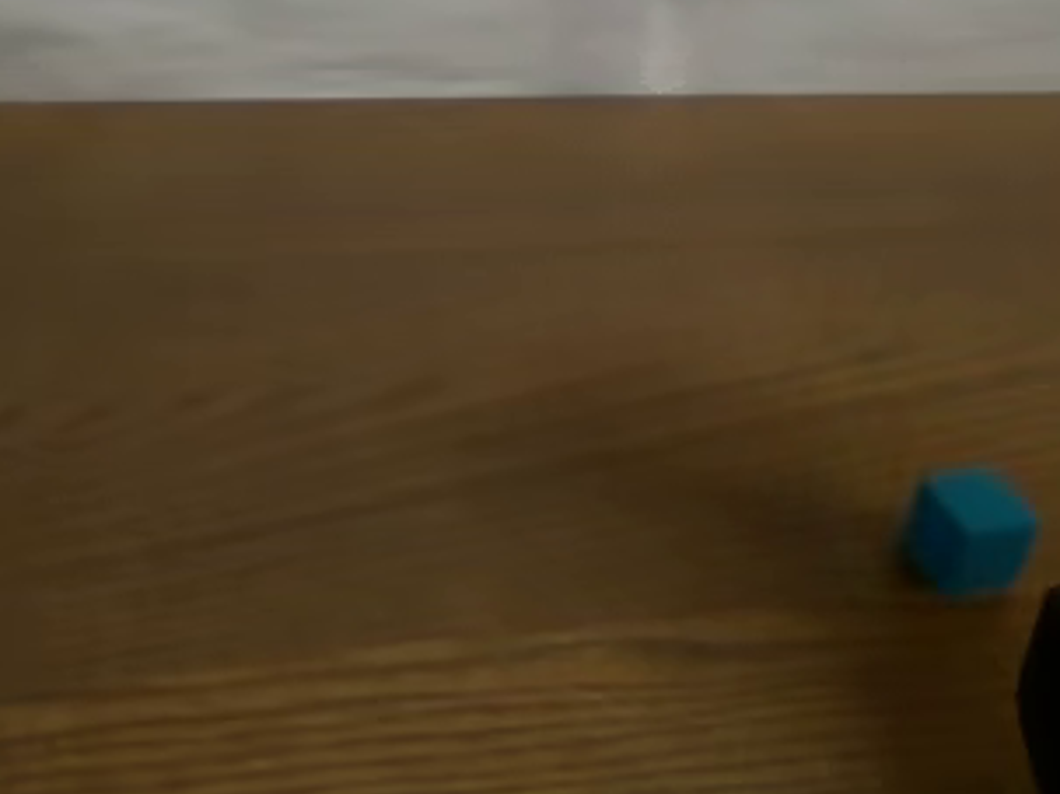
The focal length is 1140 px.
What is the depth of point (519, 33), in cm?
64.1
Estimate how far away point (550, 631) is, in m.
0.325
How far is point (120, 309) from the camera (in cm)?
44.6
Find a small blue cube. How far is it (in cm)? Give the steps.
Location: (967, 533)
Edges: (950, 591), (988, 475)
Size in pixels = √((988 − 950)² + (591 − 475)²) = 122 px
Physical size ≈ 3.8 cm
Distance from the camera = focal length × physical size ÷ size in pixels = 1140 × 3.8 ÷ 122 = 35.5 cm
